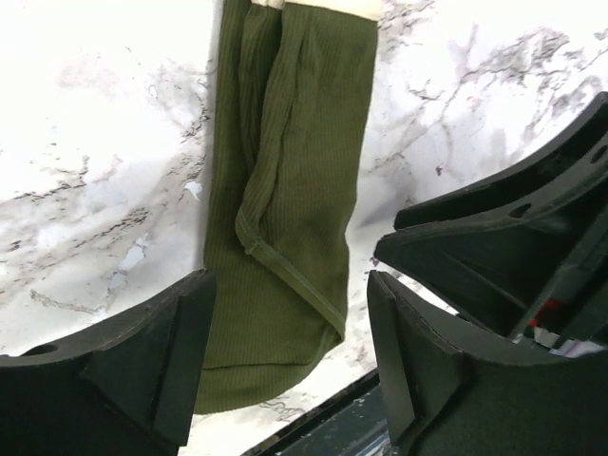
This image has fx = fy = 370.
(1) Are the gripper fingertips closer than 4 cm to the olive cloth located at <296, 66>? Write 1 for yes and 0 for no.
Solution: 0
